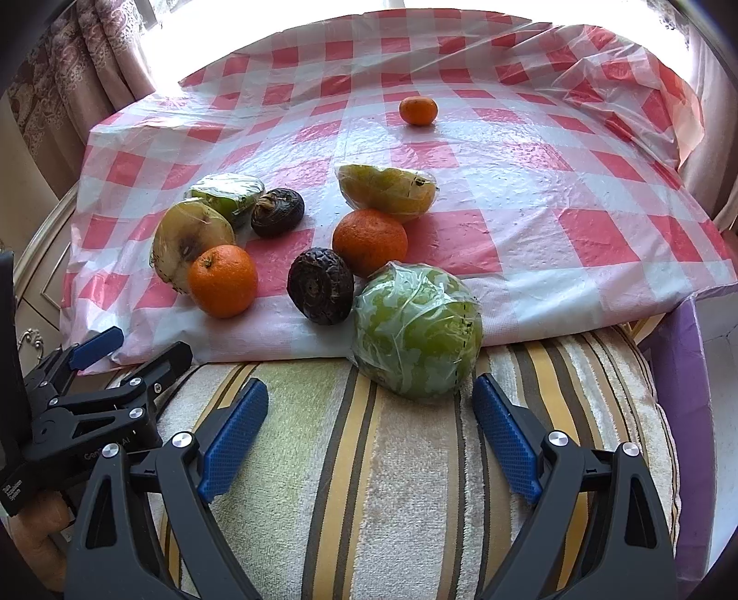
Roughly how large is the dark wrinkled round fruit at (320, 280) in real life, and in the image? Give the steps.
Actual size ≈ 3.7 cm
Edges: (320, 248), (320, 324)
Size in pixels = 324 - 248 = 76 px
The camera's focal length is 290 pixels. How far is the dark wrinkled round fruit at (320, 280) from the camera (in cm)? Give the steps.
Distance = focal length · actual size / size in pixels = 290 · 3.7 / 76 = 14.1 cm
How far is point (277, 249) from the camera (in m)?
0.19
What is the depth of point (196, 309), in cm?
17.1
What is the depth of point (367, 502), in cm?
8.5
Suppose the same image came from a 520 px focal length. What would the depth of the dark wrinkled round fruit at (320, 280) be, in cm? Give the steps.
Distance = focal length · actual size / size in pixels = 520 · 3.7 / 76 = 25.3 cm
